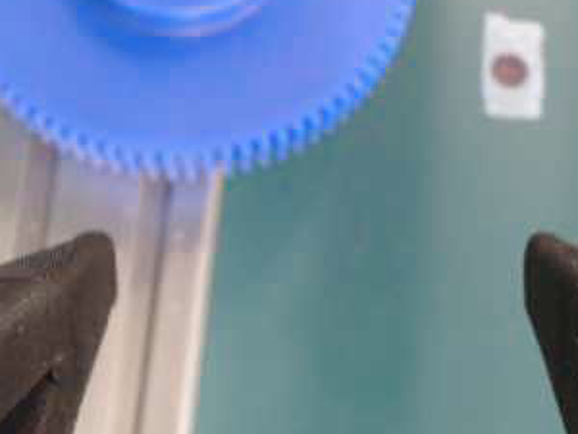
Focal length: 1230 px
* **estimated depth of the spot at pixel (185, 325):** 33.0 centimeters
* **the spot at pixel (139, 375) depth from viewpoint:** 32.5 centimeters
* **the spot at pixel (60, 54) depth (from camera):** 29.8 centimeters
* **the spot at pixel (187, 340) depth estimate:** 32.8 centimeters
